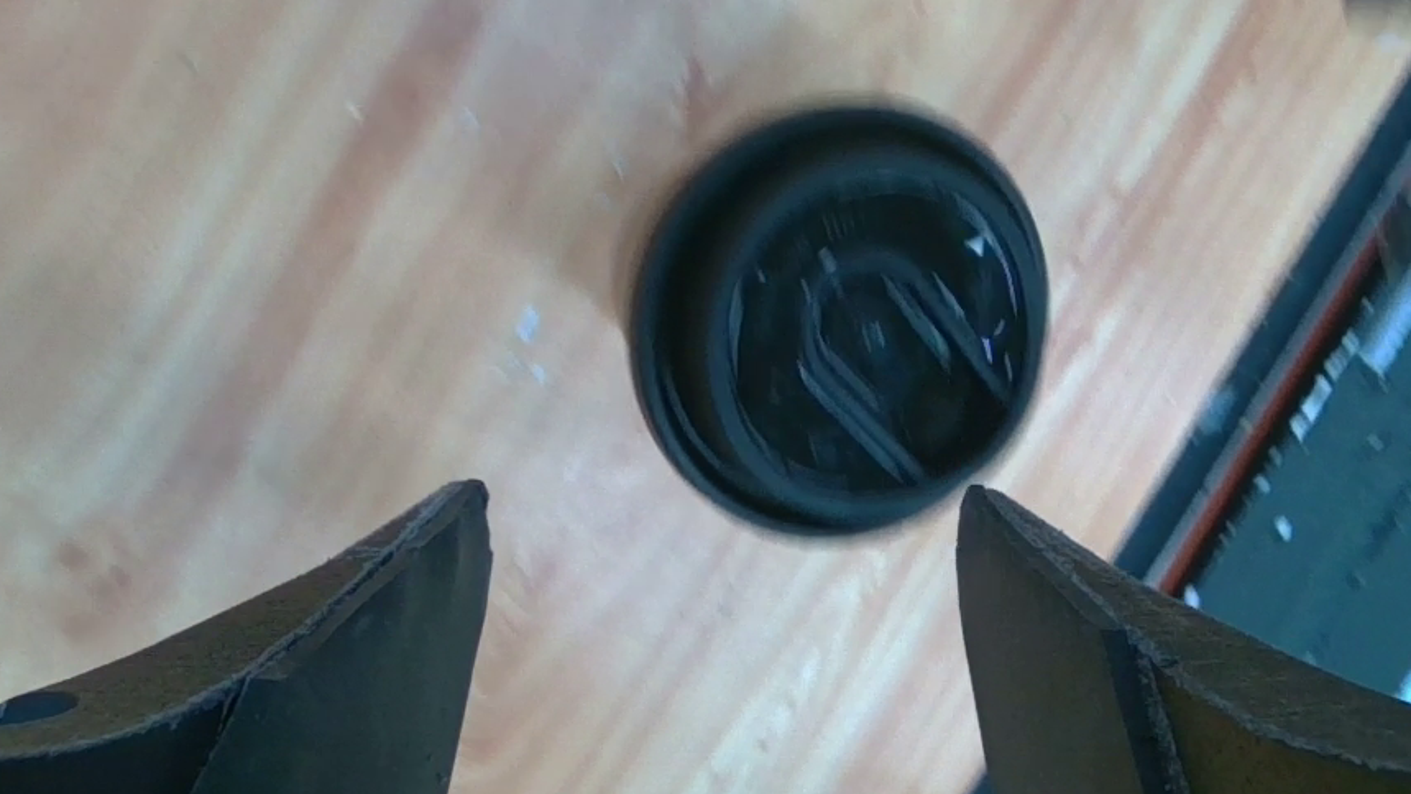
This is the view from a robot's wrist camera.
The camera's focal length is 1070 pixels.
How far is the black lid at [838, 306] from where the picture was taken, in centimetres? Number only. 19.7
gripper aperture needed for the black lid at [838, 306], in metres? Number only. 0.081
